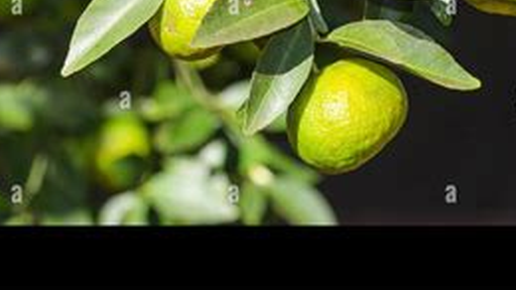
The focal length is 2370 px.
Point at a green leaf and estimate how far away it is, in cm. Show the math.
Location: (405, 52)
Opposite edges: (338, 28), (479, 82)
Apparent span = sqrt((479 - 338)**2 + (82 - 28)**2) = 151 px
Actual span ~ 6.0 cm
Depth = focal length * actual span / apparent span = 2370 * 6.0 / 151 = 94.2 cm
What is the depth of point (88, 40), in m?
0.952
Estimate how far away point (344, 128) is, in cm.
94.5
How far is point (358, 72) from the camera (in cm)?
96.3
